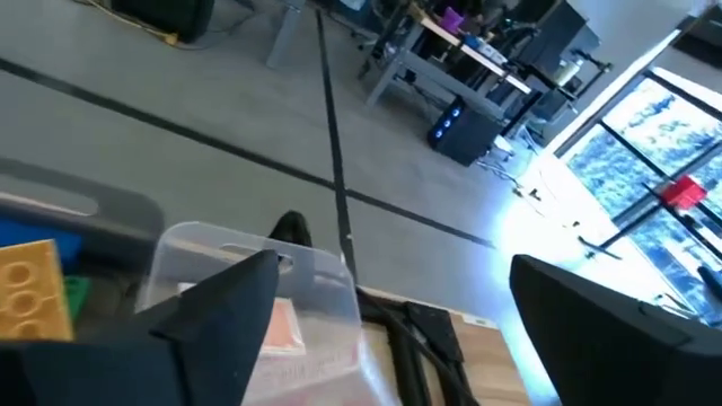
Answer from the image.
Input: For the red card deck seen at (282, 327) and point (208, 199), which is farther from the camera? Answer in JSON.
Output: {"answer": "point (208, 199)"}
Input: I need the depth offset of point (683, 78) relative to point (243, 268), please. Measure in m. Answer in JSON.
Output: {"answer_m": 3.97}
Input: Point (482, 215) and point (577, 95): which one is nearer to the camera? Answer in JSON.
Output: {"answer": "point (482, 215)"}
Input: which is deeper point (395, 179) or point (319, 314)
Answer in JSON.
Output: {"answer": "point (395, 179)"}
